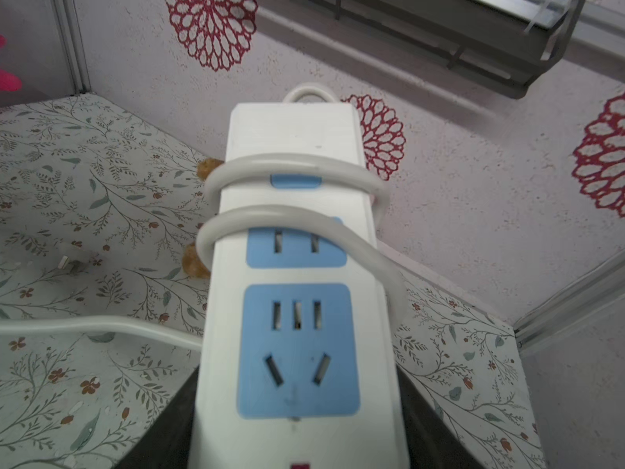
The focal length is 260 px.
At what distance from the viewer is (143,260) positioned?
0.389 meters

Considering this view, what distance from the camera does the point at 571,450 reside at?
415 mm

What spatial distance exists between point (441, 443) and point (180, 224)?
18.84 inches

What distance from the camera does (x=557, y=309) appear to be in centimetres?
51.1

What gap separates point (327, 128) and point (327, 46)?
42.1 cm

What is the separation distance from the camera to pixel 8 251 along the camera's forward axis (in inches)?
13.09

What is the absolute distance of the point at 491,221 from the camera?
1.635 feet

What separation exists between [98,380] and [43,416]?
4.7 centimetres

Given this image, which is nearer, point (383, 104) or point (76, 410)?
point (76, 410)

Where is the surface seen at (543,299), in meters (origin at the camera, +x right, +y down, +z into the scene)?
(0.450, 0.118, 0.539)

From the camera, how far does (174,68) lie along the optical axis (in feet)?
1.874

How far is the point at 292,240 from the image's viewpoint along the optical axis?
0.292ft

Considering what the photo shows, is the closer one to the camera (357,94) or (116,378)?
(116,378)

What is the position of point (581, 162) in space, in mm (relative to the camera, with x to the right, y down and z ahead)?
(396, -100, 406)

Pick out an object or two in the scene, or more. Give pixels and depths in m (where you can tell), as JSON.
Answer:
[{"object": "power strip", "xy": [300, 285], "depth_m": 0.084}, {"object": "white cord", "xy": [291, 170]}]

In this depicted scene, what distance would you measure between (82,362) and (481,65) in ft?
1.830

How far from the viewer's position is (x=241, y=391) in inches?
2.80

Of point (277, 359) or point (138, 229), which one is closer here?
point (277, 359)
